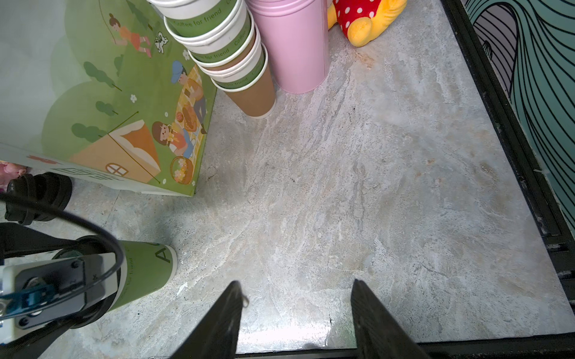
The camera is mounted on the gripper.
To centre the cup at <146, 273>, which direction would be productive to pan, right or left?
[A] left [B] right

[A] left

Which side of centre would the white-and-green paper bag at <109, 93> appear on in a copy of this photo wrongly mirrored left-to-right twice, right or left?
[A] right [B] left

[B] left

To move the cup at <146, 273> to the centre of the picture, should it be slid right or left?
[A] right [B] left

[A] right

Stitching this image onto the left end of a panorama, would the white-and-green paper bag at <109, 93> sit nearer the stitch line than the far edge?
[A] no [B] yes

[A] no

